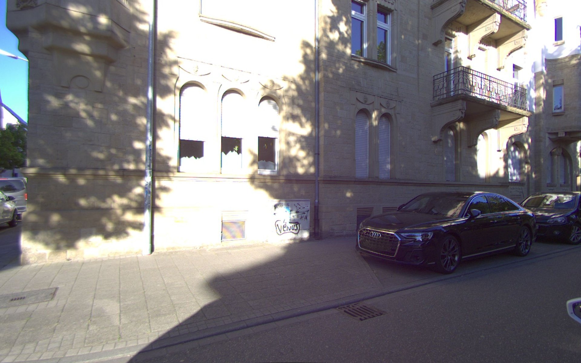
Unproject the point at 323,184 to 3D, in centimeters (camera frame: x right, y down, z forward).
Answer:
(88, 1, 853)

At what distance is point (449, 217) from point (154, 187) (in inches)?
246

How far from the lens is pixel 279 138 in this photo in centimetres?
829

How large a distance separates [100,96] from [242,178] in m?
3.41

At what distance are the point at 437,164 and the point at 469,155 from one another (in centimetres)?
231

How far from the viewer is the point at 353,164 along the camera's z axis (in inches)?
359

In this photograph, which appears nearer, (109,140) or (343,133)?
(109,140)

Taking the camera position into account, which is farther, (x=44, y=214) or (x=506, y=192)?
(x=506, y=192)

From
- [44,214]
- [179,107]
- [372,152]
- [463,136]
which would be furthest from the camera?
[463,136]

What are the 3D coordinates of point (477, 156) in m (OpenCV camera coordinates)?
(8.10, -1.15, 13.09)

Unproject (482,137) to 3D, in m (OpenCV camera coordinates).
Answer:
(8.38, -1.96, 13.15)

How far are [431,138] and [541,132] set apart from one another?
943 centimetres

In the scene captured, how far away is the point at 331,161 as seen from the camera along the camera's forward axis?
8.69 meters

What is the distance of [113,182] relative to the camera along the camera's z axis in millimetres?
6210

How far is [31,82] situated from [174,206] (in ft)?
11.2

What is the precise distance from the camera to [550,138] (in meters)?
16.1

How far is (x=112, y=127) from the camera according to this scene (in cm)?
622

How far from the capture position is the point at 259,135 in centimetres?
810

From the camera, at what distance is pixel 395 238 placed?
5467 mm

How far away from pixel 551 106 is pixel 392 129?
1502cm

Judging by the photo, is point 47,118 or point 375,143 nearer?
point 47,118

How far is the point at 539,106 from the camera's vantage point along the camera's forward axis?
15.6m

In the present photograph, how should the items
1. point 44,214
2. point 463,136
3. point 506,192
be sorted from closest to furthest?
1. point 44,214
2. point 463,136
3. point 506,192
